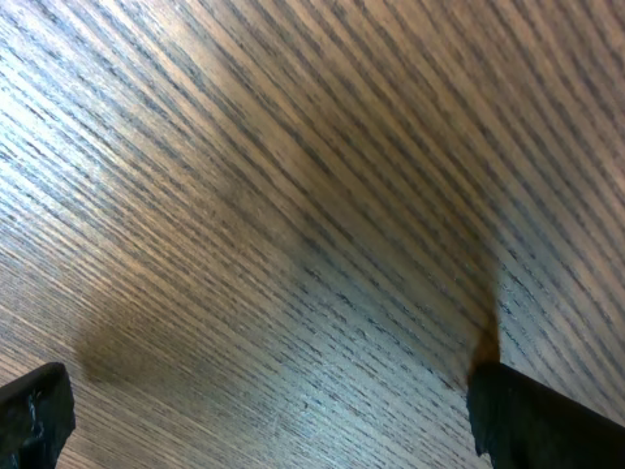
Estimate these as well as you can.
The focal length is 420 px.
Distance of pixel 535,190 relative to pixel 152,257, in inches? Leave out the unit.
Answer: 3.0
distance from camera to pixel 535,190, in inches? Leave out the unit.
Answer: 3.2
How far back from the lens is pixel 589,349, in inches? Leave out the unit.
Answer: 3.9
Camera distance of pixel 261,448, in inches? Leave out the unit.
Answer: 4.5
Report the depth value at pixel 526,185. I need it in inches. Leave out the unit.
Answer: 3.2
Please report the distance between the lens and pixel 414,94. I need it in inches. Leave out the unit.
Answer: 2.8
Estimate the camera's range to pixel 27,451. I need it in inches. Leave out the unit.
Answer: 3.1
